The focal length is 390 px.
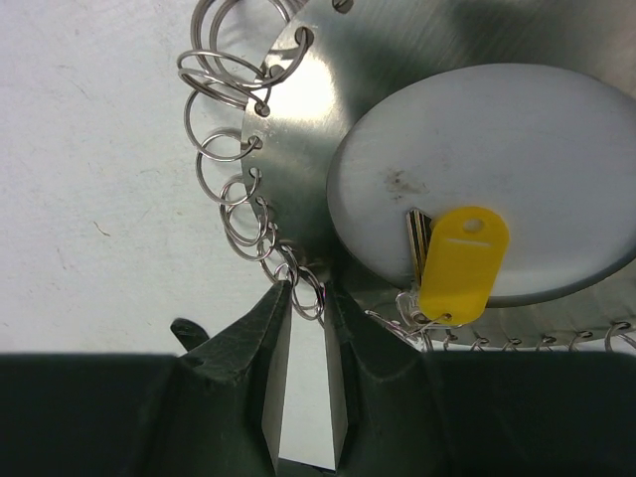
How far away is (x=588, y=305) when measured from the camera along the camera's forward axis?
124 mm

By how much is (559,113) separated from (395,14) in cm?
4.4

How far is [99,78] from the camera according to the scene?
0.120 m

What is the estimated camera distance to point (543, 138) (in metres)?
0.094

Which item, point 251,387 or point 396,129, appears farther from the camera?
point 396,129

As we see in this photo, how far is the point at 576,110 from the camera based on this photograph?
8.7cm

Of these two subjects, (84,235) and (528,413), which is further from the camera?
(84,235)

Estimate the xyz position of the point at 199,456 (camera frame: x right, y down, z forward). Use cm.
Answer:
(-1.3, 2.4, 4.2)

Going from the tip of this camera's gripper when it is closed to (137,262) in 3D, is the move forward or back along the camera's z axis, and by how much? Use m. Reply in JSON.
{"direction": "forward", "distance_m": 0.048}

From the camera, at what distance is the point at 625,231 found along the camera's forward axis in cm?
10.4

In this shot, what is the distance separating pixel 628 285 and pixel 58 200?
0.222 metres

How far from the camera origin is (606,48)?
0.076 meters

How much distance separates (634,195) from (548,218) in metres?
0.020

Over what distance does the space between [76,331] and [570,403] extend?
0.351 m

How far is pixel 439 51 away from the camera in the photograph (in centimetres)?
8.3

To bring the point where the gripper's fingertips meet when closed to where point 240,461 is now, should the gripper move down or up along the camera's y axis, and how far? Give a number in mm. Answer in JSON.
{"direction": "down", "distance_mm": 17}

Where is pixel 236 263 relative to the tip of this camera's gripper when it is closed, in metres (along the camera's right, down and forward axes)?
(-0.032, -0.007, 0.022)

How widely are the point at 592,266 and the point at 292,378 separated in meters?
0.179

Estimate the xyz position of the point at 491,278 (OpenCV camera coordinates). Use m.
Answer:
(0.056, 0.013, 0.125)

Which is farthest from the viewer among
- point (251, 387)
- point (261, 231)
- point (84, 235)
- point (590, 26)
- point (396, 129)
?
point (84, 235)

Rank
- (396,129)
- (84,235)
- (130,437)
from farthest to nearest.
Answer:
1. (84,235)
2. (396,129)
3. (130,437)

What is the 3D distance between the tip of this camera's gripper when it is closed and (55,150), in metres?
0.113

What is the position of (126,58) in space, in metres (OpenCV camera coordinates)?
(-0.055, -0.052, 0.112)

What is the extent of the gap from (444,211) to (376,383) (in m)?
0.084

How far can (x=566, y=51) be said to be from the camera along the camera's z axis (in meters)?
0.077

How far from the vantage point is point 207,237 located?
163 millimetres

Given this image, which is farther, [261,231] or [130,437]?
[261,231]
